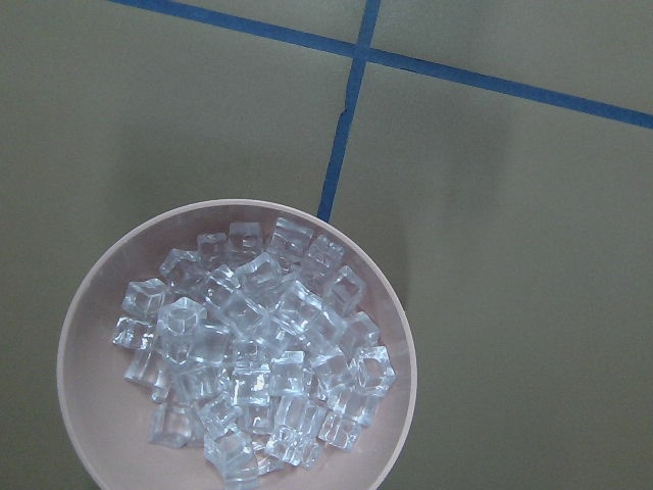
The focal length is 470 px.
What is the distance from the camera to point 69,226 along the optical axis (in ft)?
1.161

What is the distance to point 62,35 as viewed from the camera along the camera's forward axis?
0.345 m

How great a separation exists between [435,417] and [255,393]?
0.147 m

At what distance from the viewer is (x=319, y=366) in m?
0.302

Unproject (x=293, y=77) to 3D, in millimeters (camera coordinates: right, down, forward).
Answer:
(-25, -123, 348)

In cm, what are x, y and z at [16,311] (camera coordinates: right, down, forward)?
(-23.6, 5.2, 35.8)

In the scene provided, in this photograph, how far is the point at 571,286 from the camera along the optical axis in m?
0.358

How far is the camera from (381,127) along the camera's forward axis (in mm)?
350

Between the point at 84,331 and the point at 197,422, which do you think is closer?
the point at 84,331

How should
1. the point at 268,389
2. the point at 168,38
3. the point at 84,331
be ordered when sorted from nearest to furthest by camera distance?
the point at 84,331 → the point at 268,389 → the point at 168,38

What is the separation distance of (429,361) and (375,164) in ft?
0.509

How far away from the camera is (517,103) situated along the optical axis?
34.9 cm

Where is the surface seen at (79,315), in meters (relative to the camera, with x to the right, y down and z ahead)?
(-0.140, 0.041, 0.265)

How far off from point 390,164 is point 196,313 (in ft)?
0.571

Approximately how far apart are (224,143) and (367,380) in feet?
0.648

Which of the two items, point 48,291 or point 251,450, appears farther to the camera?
point 48,291

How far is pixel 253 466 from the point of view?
1.013ft

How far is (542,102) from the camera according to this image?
34.9cm

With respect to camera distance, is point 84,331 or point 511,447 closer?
point 84,331

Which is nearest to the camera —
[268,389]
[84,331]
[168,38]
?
[84,331]

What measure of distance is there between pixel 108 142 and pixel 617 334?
0.411 m

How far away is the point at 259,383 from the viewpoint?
30.2 cm

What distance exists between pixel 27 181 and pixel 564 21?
0.416 meters
